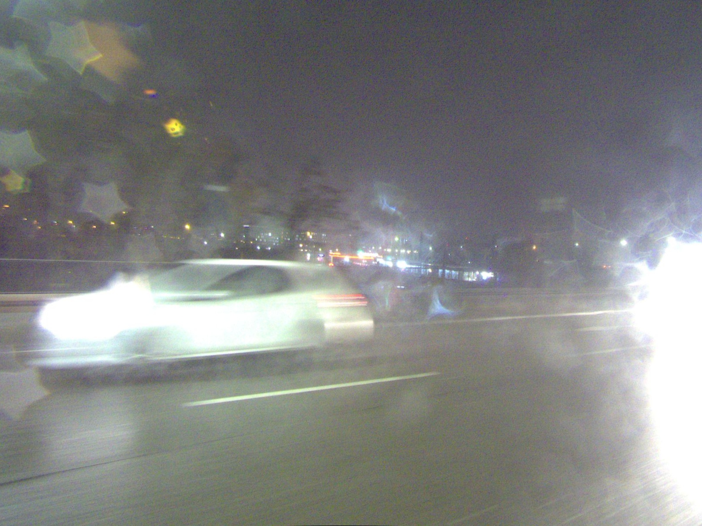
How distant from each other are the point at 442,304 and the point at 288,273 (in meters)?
6.64

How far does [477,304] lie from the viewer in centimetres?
1212

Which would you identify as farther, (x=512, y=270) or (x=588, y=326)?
(x=512, y=270)

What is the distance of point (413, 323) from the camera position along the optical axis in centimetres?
1050

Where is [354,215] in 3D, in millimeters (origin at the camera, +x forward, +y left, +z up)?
(17453, -121, 1835)

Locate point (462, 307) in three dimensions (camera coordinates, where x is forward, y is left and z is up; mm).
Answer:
(11847, -3044, -1167)

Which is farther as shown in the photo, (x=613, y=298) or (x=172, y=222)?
(x=613, y=298)

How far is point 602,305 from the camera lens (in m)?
14.7

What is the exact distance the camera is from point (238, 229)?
56.6 ft

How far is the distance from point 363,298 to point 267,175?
10.4 m

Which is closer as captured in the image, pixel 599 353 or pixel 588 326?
pixel 599 353

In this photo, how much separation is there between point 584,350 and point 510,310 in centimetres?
496

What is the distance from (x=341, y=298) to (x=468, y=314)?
5.97m

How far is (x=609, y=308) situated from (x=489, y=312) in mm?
5689

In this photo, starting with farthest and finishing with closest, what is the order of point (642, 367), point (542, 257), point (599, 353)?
point (542, 257), point (599, 353), point (642, 367)

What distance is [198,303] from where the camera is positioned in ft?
18.2

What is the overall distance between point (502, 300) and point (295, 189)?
907 cm

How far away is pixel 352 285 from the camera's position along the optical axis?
674 cm

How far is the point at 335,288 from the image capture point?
21.5 ft

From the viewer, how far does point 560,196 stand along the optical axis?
540 inches

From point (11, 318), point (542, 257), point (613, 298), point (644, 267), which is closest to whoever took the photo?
point (11, 318)

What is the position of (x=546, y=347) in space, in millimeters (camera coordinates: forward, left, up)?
(7671, -3444, -1439)

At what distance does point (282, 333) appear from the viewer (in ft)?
20.0
